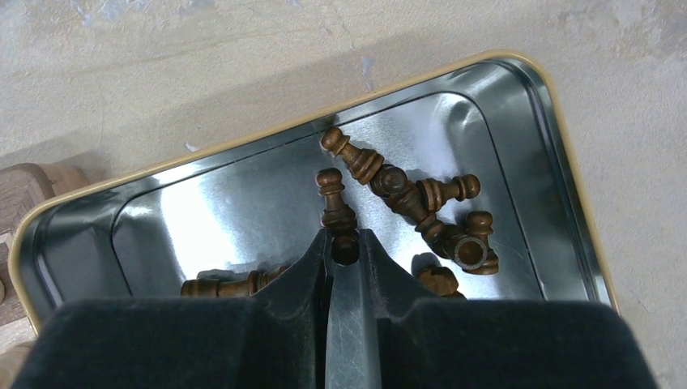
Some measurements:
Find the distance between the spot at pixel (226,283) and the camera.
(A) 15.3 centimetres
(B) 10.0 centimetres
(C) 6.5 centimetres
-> A
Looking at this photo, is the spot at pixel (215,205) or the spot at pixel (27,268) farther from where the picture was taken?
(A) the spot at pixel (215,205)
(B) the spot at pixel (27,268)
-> A
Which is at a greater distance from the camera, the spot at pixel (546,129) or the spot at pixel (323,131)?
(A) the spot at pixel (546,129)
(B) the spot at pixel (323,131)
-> B
